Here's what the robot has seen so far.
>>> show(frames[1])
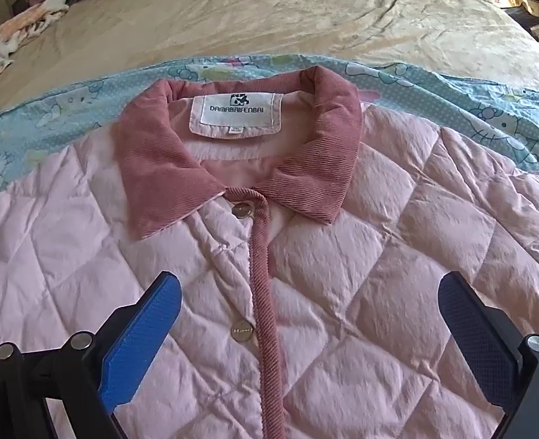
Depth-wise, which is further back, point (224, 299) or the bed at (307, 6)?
bed at (307, 6)
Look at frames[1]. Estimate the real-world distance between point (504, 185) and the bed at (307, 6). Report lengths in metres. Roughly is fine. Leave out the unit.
0.51
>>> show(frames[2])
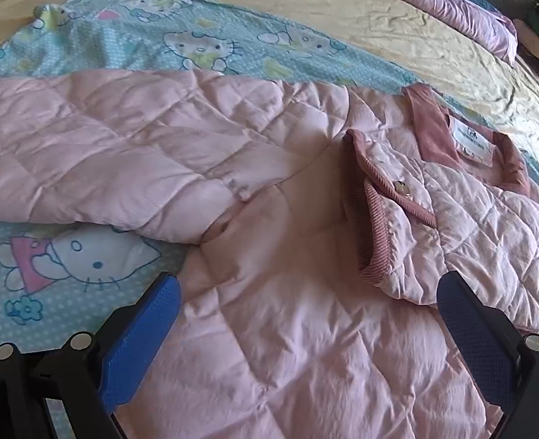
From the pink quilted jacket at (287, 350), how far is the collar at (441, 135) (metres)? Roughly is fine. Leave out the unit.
0.30
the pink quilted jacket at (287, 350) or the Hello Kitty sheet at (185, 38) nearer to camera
pink quilted jacket
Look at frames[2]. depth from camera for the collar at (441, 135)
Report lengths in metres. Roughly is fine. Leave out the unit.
0.32
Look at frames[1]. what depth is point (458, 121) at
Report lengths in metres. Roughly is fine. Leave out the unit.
0.31
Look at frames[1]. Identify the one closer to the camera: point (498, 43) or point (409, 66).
point (409, 66)
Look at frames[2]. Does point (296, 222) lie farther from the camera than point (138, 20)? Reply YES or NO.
NO.
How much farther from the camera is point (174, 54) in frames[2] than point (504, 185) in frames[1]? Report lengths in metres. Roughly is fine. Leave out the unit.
0.12
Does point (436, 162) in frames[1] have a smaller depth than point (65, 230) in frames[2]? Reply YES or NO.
NO.
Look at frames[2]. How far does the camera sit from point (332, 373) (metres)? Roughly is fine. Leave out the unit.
0.17
